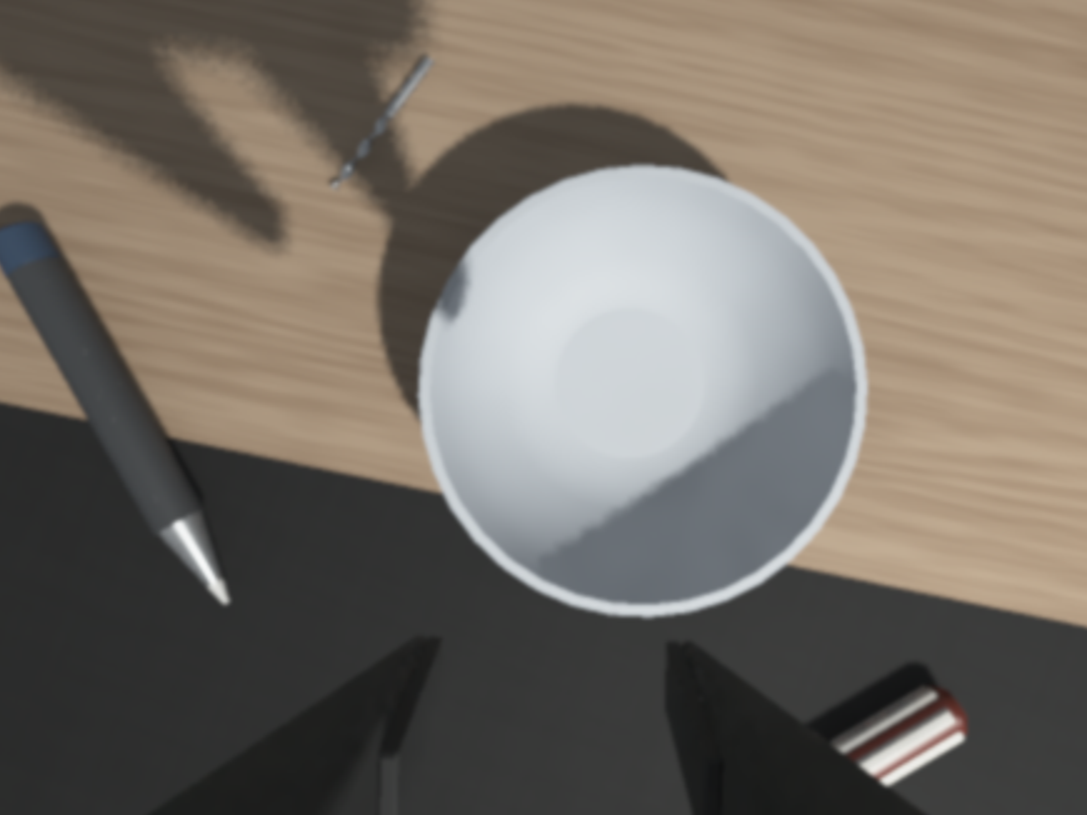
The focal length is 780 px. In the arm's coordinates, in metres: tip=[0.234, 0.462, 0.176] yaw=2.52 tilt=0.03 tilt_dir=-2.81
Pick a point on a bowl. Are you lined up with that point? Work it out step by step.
Bowl: at (643, 391)
Going straight down, the gripper lands at: (550, 508)
Offset right in the image ≈ 0.031 m
Offset up in the image ≈ 0.038 m
Image right, in the arm's axes = (cos(yaw), sin(yaw)) = (cos(2.52), sin(2.52)) = (-0.813, 0.582)
Image up, in the arm's axes = (-sin(yaw), cos(yaw)) = (-0.582, -0.813)
Move = offset right × image right + offset up × image up = 0.031 × (-0.813, 0.582) + 0.038 × (-0.582, -0.813) = (-0.047, -0.013) m
New position = tip + move = (0.234, 0.462) + (-0.047, -0.013) = (0.187, 0.449) m
Length of the move = √((-0.047)² + (-0.013)²) = 0.049 m
Lined up (within 0.02 m)? 0.049 ≥ 0.02, so no
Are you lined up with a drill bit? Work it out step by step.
Drill bit: at (386, 118)
Going straight down, the gripper lands at: (550, 508)
Offset right in the image ≈ -0.059 m
Offset up in the image ≈ 0.129 m
Image right, in the arm's axes = (cos(yaw), sin(yaw)) = (cos(2.52), sin(2.52)) = (-0.813, 0.582)
Image up, in the arm's axes = (-sin(yaw), cos(yaw)) = (-0.582, -0.813)
Move = offset right × image right + offset up × image up = -0.059 × (-0.813, 0.582) + 0.129 × (-0.582, -0.813) = (-0.027, -0.139) m
New position = tip + move = (0.234, 0.462) + (-0.027, -0.139) = (0.207, 0.323) m
Length of the move = √((-0.027)² + (-0.139)²) = 0.142 m
Lined up (within 0.02 m)? 0.142 ≥ 0.02, so no
